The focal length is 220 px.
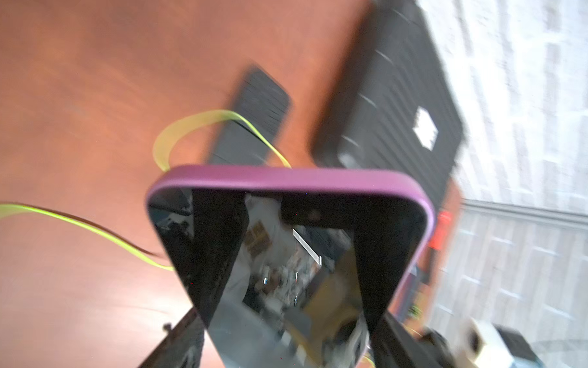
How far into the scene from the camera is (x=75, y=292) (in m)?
0.196

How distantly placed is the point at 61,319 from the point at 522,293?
1.034 meters

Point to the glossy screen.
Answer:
(284, 262)

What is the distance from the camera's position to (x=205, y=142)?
253 millimetres

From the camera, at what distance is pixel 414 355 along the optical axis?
0.066 meters

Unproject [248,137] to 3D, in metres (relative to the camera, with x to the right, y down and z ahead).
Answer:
(-0.058, -0.054, 0.278)

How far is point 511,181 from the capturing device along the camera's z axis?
0.640 meters

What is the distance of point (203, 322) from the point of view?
79 millimetres

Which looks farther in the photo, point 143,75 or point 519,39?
point 519,39

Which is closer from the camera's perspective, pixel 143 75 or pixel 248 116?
pixel 143 75

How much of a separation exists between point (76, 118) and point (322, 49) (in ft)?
1.028

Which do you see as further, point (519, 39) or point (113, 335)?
point (519, 39)

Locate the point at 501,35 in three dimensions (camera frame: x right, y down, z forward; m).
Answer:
(0.339, -0.228, 0.370)

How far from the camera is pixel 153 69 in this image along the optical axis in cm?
21.6

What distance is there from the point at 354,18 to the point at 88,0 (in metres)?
0.357

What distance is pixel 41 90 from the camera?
173mm

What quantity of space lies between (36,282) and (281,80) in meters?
0.319

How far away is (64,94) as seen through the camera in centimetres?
18.1
